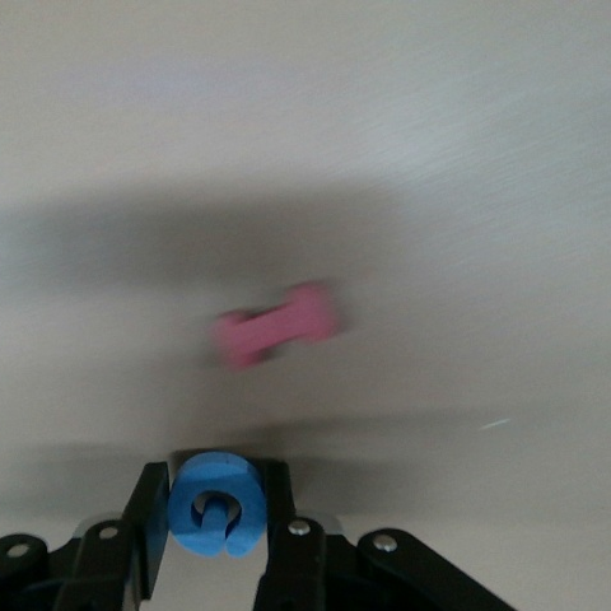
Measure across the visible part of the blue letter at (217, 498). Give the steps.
Physical size ~ 3.2 cm
Edge pixels: (217, 452), (217, 554)
Size in the image = 554 - 452 = 102 px
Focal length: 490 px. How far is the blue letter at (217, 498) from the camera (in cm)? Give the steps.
Depth = focal length * physical size / size in the image = 490 * 3.2 / 102 = 15.4 cm
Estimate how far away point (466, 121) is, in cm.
13.4
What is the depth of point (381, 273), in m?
0.14
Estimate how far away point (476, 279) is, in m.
0.14
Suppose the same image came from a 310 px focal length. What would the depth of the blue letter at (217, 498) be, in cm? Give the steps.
Depth = focal length * physical size / size in the image = 310 * 3.2 / 102 = 9.7 cm
